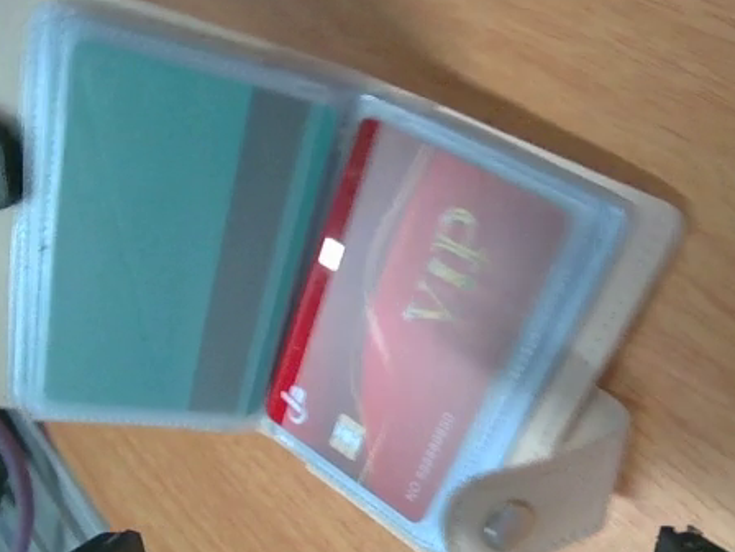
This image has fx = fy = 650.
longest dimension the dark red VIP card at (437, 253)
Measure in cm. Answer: 8.2 centimeters
